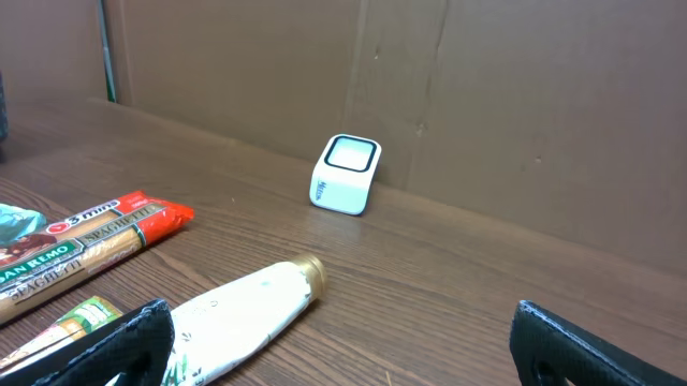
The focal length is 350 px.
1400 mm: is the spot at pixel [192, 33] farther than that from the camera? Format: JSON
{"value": false}
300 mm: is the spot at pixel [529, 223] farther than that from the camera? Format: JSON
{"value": true}
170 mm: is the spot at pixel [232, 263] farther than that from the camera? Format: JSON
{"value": true}
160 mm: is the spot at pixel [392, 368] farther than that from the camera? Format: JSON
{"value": true}
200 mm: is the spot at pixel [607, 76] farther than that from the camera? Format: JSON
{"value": true}
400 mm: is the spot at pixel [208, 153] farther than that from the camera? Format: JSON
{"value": true}
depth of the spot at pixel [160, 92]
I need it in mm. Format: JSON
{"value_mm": 864}
